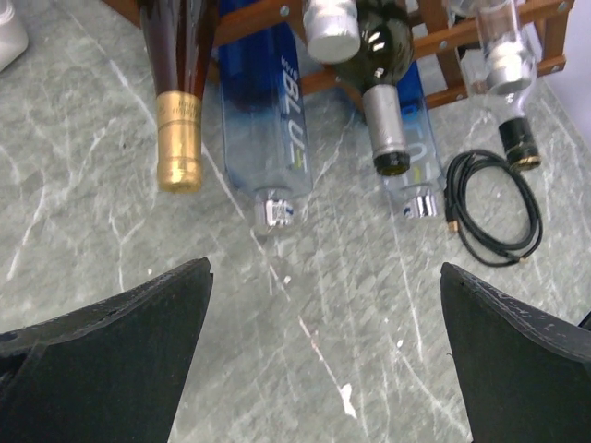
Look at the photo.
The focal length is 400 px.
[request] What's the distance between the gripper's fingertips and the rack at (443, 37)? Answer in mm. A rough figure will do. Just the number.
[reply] 303
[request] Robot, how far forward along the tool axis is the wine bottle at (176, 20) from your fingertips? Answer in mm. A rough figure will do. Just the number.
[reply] 198
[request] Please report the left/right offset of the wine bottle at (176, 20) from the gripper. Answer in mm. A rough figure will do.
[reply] left by 109
